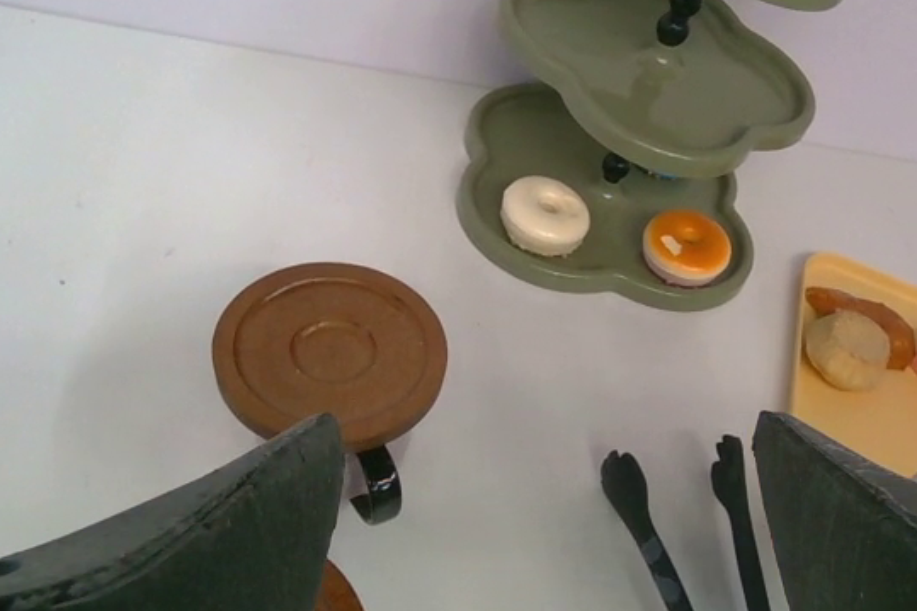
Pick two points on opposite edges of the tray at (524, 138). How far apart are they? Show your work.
Actual size ≈ 25.3 cm
Edges: (468, 151), (743, 283)
Size in pixels = √((743 - 468)² + (283 - 151)²) = 305 px
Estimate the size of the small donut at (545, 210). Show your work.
Actual size ≈ 7.0 cm
Edges: (502, 196), (584, 237)
Size in pixels = √((584 - 502)² + (237 - 196)²) = 92 px
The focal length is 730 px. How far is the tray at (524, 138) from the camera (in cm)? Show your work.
Distance from the camera = focal length · actual size / size in pixels = 730 · 25.3 / 305 = 60.6 cm
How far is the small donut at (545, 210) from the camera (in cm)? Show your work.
Distance from the camera = focal length · actual size / size in pixels = 730 · 7.0 / 92 = 55.5 cm
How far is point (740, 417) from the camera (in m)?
0.525
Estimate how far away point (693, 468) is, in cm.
48.6
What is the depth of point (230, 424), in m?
0.421
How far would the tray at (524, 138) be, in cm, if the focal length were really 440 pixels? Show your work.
Distance from the camera = focal length · actual size / size in pixels = 440 · 25.3 / 305 = 36.5 cm
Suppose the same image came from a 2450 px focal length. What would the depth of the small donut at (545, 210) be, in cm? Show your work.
Distance from the camera = focal length · actual size / size in pixels = 2450 · 7.0 / 92 = 186.4 cm
